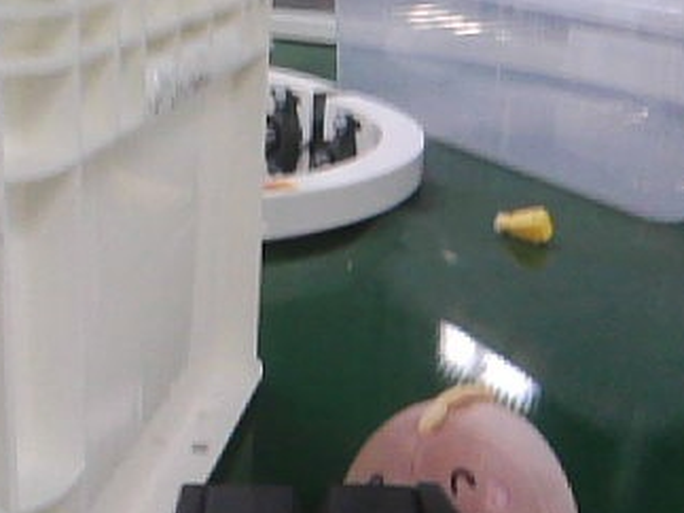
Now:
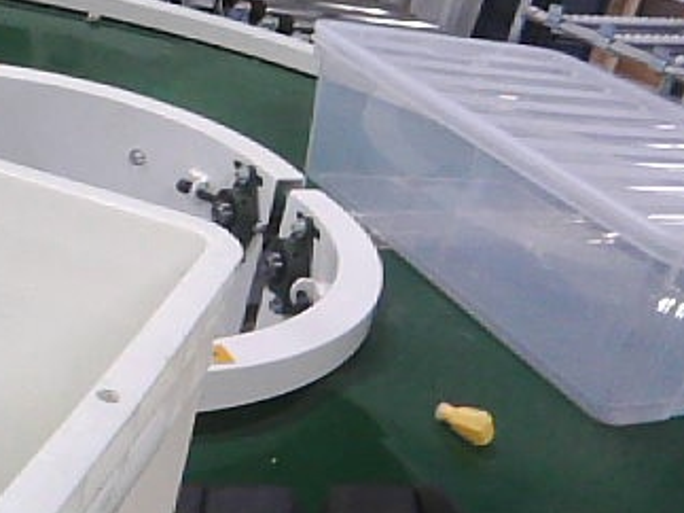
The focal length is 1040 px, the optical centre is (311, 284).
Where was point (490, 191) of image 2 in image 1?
[511, 45]
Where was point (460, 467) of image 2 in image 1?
[525, 263]
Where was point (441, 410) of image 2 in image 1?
[499, 220]
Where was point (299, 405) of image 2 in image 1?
[364, 236]
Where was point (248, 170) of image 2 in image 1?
[284, 93]
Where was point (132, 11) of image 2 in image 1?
hidden
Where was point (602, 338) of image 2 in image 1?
[641, 139]
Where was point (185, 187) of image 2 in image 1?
hidden
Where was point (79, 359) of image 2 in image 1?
hidden
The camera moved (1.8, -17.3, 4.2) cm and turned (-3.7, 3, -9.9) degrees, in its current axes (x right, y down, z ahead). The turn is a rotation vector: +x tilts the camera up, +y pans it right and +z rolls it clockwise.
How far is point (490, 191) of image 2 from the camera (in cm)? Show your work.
In image 1: (511, 45)
Lens distortion: small
Corrected for the turn = (511, 45) rotated by (3.7, -3, 9.9) degrees = (502, 10)
Disparity in y = 10 − 191 = -181 px
Pixels from centre = 10 − 284 = -274 px
Depth = (focal length × move down − pixels from centre × move ahead) ÷ disparity = (1040 × (-17.3) − (-274) × 4.2) ÷ (-181) = (-17992 − (-1150.8)) ÷ (-181) = -16841.2 ÷ (-181) = 93.0 cm
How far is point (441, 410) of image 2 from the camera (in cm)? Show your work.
In image 1: (499, 220)
Lens distortion: small
Corrected for the turn = (499, 220) rotated by (3.7, -3, 9.9) degrees = (458, 182)
Disparity in y = 182 − 410 = -228 px
Pixels from centre = 182 − 284 = -102 px
Depth = (focal length × move down − pixels from centre × move ahead) ÷ disparity = (1040 × (-17.3) − (-102) × 4.2) ÷ (-228) = (-17992 − (-428.4)) ÷ (-228) = -17563.6 ÷ (-228) = 77.0 cm
